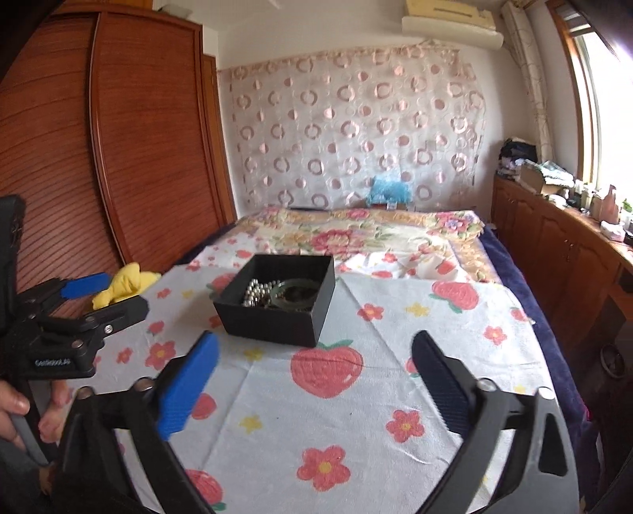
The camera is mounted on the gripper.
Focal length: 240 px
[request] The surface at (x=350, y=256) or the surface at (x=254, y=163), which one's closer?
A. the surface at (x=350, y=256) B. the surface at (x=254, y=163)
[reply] A
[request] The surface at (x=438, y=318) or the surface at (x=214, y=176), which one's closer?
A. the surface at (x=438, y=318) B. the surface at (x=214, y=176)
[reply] A
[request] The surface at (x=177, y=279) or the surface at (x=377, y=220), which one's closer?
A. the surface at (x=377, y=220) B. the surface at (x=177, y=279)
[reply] B
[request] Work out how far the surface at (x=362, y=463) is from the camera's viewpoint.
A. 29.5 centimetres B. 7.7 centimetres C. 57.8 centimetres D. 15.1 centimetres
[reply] D
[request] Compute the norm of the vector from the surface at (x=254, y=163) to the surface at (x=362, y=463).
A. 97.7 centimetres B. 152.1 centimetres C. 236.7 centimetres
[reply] C
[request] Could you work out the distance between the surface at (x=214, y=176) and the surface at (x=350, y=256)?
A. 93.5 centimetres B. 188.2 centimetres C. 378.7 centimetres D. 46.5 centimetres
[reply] A
